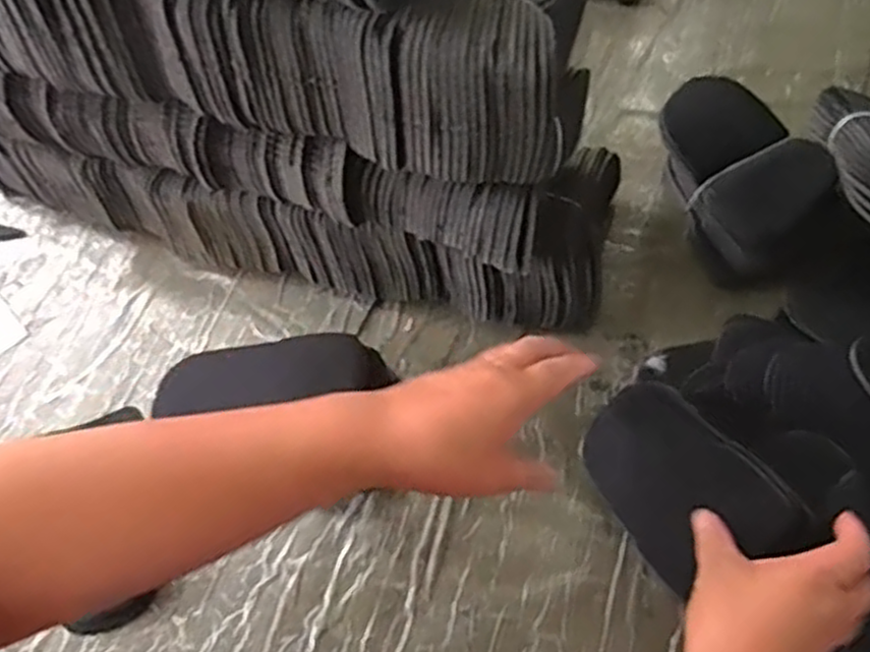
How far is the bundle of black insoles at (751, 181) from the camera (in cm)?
59.3
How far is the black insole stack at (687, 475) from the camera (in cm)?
49.3
